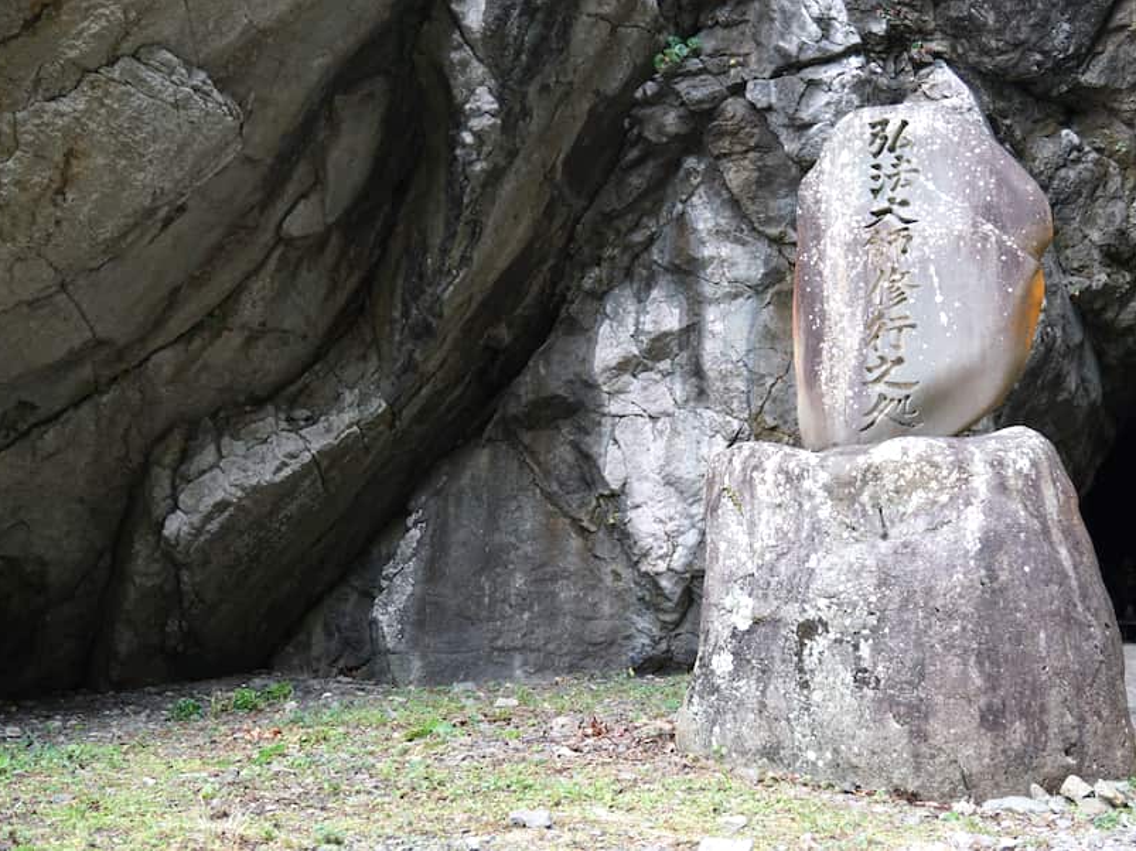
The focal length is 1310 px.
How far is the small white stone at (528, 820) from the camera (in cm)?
409.8
